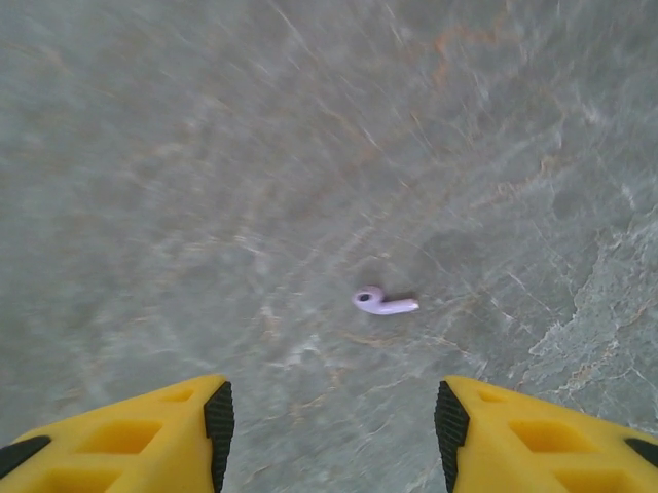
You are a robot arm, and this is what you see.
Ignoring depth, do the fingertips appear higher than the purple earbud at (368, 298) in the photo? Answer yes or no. No.
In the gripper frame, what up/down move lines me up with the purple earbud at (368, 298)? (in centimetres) It's 4.8 cm down.
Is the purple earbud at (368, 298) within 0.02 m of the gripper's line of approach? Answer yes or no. No.
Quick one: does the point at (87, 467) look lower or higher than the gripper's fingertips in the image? The point at (87, 467) is lower in the image.
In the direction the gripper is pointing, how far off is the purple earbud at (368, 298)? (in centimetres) That'd be 11.2 cm.
